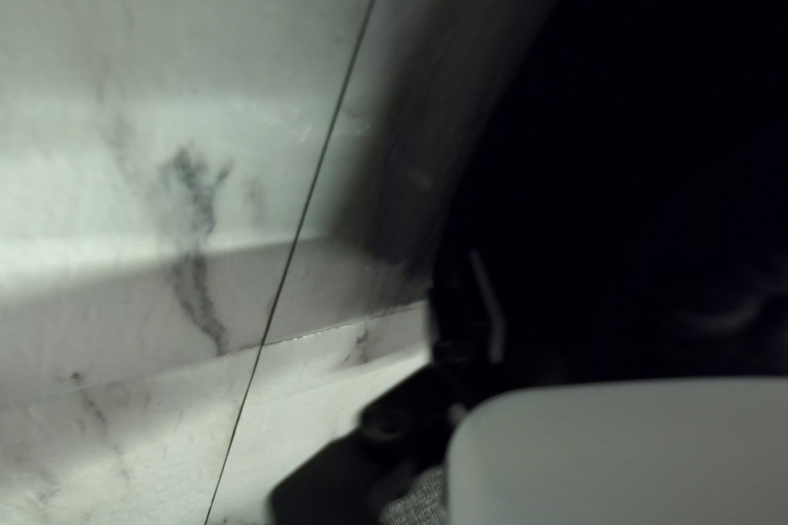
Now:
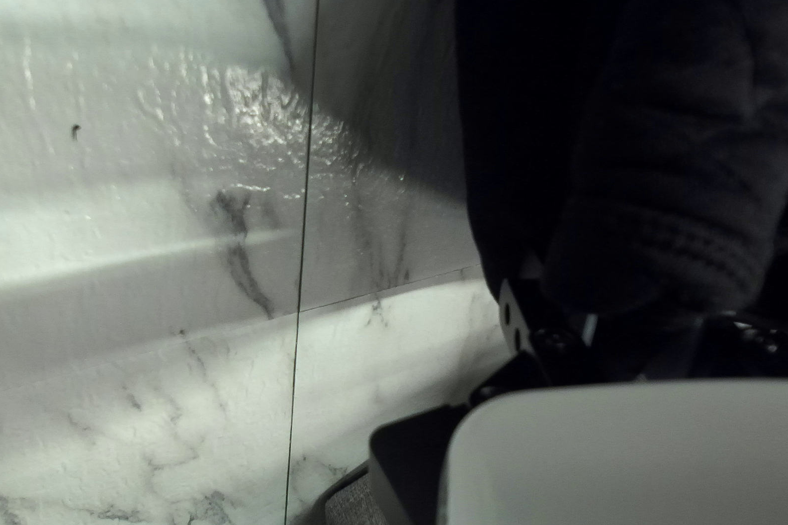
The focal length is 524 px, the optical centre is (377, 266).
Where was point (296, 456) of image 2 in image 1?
[214, 519]
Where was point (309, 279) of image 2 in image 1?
[289, 301]
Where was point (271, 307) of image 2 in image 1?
[225, 339]
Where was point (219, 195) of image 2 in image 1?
[181, 156]
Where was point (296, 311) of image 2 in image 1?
[258, 345]
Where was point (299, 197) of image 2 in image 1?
[305, 178]
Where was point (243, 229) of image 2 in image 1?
[209, 221]
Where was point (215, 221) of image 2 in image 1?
[164, 201]
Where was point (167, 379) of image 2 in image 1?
[40, 445]
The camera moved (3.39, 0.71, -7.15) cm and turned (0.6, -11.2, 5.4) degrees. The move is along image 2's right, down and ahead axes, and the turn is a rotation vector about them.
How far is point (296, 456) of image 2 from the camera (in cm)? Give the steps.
Same point in image 1: (214, 519)
Lens distortion: small
Without the rotation = (214, 519) rotated by (-0.6, 11.2, -5.4) degrees = (344, 526)
Shift in y = 526 - 456 = 70 px
Pixels from centre = 526 - 266 = 260 px
Depth = (focal length · move down - pixels from centre · move ahead) / shift = (524 · 0.71 - 260 · (-7.15)) / 70 = (372.04 - (-1859)) / 70 = 2231.04 / 70 = 31.9 cm
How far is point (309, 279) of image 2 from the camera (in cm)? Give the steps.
Same point in image 1: (289, 301)
Lens distortion: small
Without the rotation = (289, 301) rotated by (-0.6, 11.2, -5.4) degrees = (396, 309)
Shift in x = 396 - 309 = 87 px
Pixels from centre = 396 - 377 = 19 px
Depth = (focal length · move right - pixels from centre · move ahead) / shift = (524 · 3.39 - 19 · (-7.15)) / 87 = (1776.36 - (-135.85)) / 87 = 1912.21 / 87 = 22.0 cm
